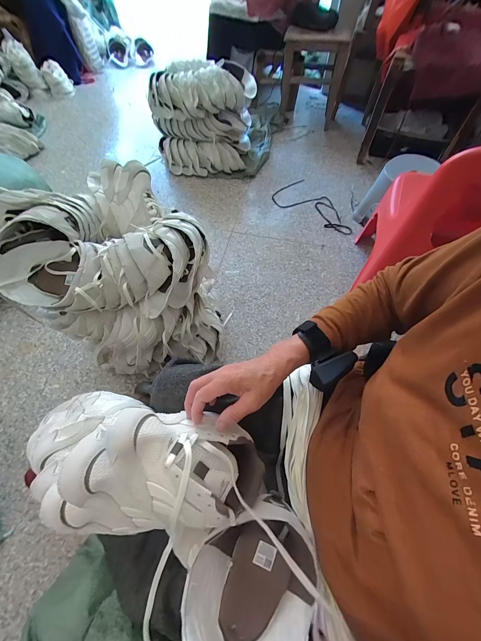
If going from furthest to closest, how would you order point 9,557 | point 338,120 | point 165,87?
point 338,120 → point 165,87 → point 9,557

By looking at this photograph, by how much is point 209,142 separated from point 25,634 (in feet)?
5.550

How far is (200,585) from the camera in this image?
1.074ft

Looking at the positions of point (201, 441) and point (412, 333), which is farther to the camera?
point (201, 441)

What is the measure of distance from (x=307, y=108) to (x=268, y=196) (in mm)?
890

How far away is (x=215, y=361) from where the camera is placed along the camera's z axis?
0.911 metres

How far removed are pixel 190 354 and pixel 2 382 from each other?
0.643m

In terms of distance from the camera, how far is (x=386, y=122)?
1456 millimetres

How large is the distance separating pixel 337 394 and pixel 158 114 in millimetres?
1503

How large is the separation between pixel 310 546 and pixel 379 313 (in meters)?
0.321

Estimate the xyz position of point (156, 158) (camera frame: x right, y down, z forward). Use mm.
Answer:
(-455, -878, 1465)

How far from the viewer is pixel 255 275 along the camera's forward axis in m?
1.110

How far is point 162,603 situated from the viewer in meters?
0.374

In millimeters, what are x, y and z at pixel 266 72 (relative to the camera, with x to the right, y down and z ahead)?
(174, -1647, 1792)

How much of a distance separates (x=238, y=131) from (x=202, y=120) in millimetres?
202

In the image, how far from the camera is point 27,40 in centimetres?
177.9

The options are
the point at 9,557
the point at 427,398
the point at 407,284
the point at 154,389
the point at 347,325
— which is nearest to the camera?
the point at 427,398

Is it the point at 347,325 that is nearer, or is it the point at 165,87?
the point at 347,325

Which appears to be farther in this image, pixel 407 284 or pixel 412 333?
pixel 407 284

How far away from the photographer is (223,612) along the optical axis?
0.324 m

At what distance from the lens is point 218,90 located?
1.155 m

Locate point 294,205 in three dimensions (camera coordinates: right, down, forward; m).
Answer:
(0.260, -0.559, 1.306)

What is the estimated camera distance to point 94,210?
648mm
